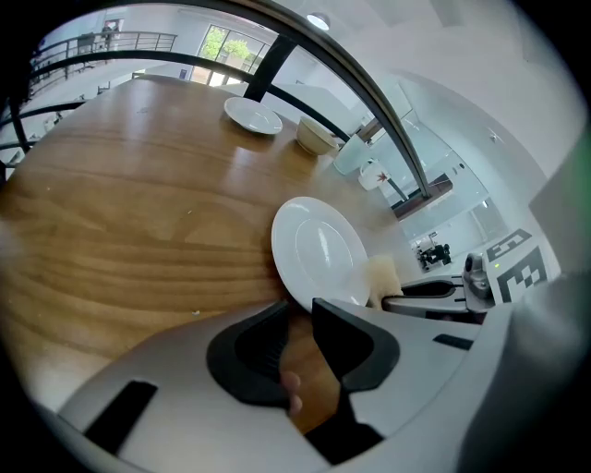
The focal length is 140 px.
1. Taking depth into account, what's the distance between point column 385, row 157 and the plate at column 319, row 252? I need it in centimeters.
Looks like 433.3 cm.
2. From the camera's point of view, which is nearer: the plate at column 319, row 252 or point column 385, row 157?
The plate at column 319, row 252 is closer to the camera.
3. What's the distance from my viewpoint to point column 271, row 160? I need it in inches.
Its depth is about 7.7 in.
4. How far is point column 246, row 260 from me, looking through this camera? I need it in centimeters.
That's 10.9 cm.
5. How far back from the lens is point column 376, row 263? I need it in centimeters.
Maybe 17.0 cm.
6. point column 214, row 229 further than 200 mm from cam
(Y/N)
N
